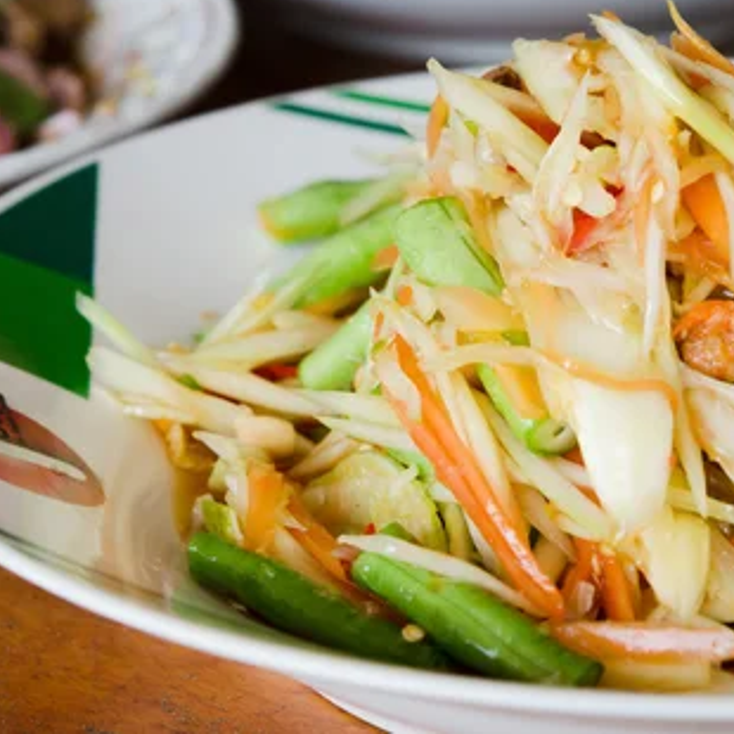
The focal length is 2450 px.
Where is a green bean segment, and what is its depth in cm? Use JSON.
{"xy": [301, 604], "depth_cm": 40.3}
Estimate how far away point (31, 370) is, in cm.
44.6
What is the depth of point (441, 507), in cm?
42.3
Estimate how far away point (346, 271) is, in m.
0.47
